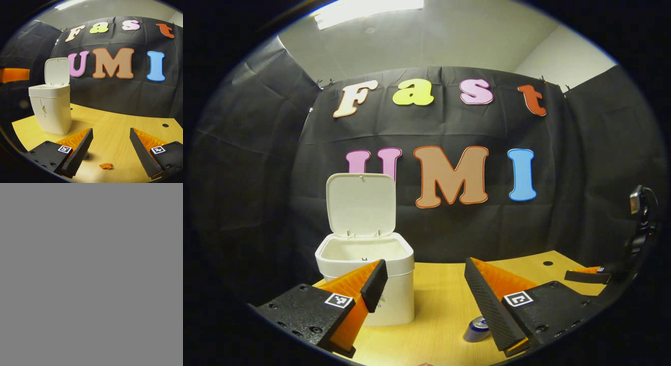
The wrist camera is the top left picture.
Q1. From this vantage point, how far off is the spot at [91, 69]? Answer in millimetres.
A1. 757

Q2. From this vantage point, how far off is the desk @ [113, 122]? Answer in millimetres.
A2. 527

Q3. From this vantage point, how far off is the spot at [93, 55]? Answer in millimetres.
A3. 729

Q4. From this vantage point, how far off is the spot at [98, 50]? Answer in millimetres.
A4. 696

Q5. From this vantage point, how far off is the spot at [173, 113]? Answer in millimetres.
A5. 437

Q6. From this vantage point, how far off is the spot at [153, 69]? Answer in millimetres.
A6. 502

